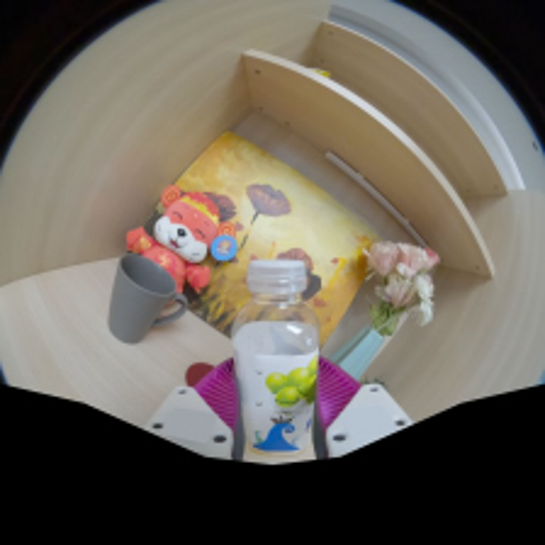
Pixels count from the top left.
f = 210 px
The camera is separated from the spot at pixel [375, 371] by 54.4 cm.
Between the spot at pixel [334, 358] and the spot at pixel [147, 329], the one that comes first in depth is the spot at pixel [147, 329].
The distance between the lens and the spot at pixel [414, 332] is 49.8 cm.
